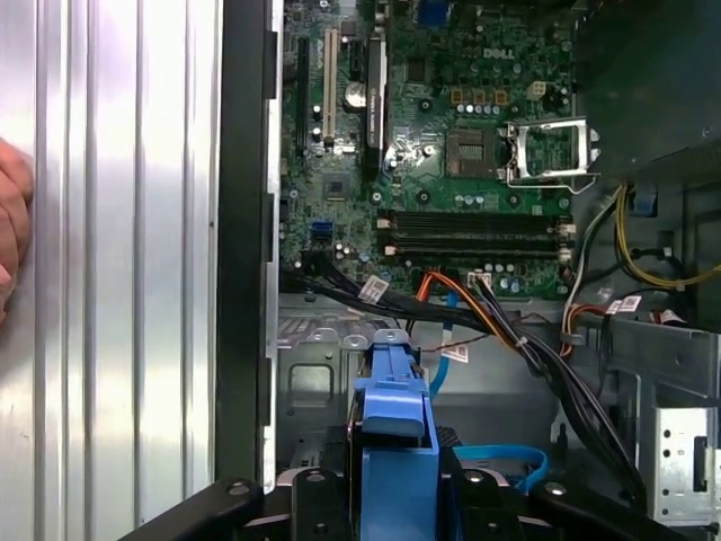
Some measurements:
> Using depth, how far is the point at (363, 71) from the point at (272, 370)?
Approximately 25.6 cm
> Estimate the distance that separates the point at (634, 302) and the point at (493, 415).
Approximately 15.4 cm
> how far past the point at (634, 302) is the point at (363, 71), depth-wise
Approximately 6.0 cm
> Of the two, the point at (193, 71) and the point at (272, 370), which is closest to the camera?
The point at (272, 370)
